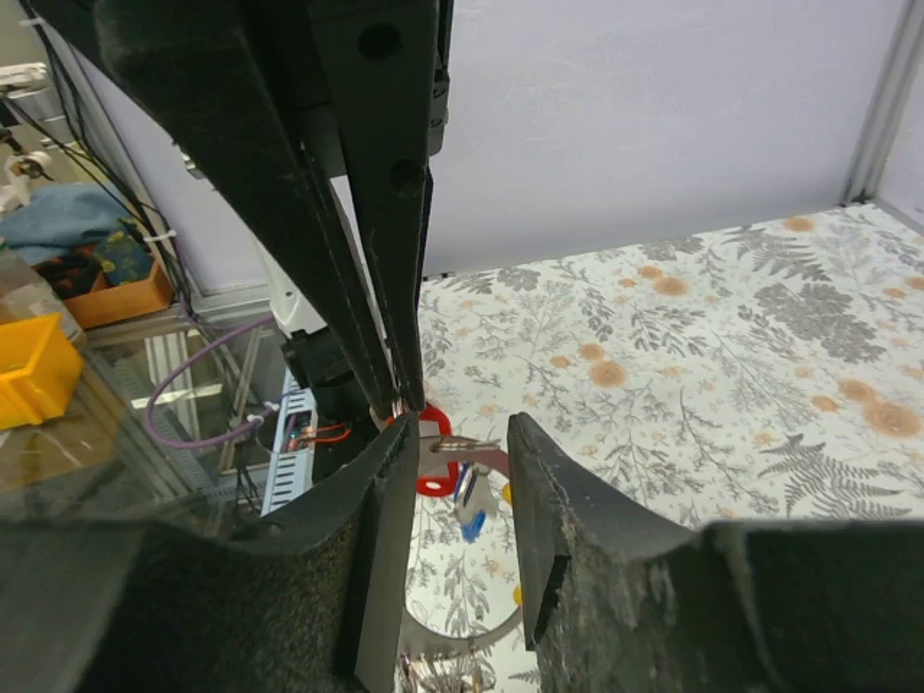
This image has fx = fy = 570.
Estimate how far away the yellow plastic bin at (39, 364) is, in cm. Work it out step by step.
Actual size: about 13.1 cm
Edges: (41, 316), (41, 422)
Size in the image = 422 - 316 = 106 px
Distance from the camera = focal length * actual size / size in the image = 570 * 13.1 / 106 = 70.4 cm
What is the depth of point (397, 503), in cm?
9.7
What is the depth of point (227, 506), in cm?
54.7
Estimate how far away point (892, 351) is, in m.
0.586
